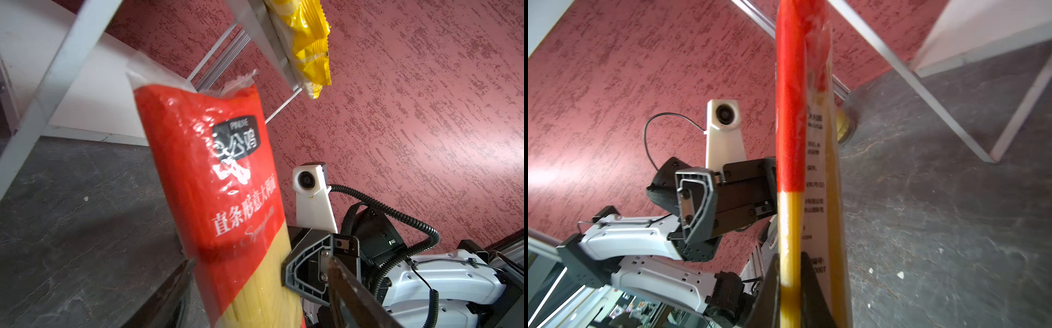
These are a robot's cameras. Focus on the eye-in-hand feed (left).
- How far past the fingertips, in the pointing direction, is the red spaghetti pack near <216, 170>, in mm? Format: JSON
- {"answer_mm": 23}
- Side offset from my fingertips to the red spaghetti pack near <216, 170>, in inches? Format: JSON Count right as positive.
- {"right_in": -0.9}
